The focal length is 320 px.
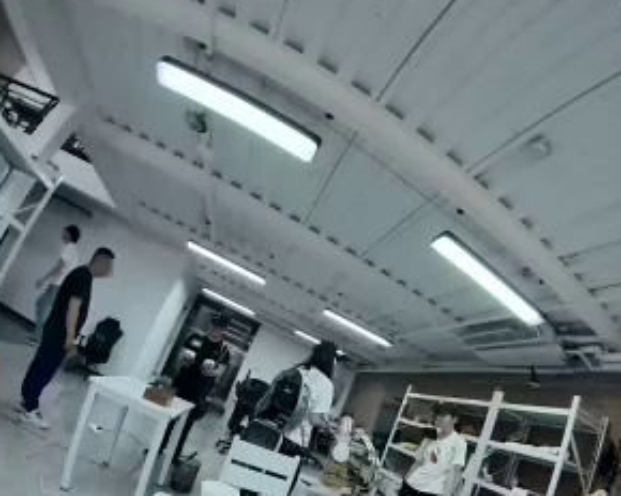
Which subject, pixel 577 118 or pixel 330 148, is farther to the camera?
pixel 330 148

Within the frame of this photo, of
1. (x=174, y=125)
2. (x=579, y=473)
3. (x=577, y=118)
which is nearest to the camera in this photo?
(x=577, y=118)

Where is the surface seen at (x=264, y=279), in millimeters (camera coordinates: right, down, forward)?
(-680, 439, 4957)

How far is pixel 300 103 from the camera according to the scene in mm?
2427

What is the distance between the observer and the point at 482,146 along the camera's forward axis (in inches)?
74.45

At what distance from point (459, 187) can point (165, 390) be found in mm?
2348

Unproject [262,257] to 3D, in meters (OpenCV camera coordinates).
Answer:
(-0.763, 0.140, 5.415)

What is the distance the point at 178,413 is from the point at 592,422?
3.39 meters

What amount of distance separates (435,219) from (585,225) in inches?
47.01

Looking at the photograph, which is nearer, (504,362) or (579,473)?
(579,473)

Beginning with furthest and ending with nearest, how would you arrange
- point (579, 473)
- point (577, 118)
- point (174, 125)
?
point (174, 125)
point (579, 473)
point (577, 118)

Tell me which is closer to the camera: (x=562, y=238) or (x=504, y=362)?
(x=562, y=238)

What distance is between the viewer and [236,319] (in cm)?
614.1

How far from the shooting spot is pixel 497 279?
7.067ft

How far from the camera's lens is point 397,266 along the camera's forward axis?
3.64m

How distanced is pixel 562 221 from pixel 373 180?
146.5 centimetres

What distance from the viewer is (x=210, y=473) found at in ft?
9.88

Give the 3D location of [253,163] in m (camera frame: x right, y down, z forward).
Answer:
(-0.548, -0.815, 3.355)

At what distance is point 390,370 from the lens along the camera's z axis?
211.98 inches

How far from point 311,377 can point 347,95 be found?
6.133ft

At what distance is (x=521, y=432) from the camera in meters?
2.58

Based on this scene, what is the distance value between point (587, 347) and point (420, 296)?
2.08 m

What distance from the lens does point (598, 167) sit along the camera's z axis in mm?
1457
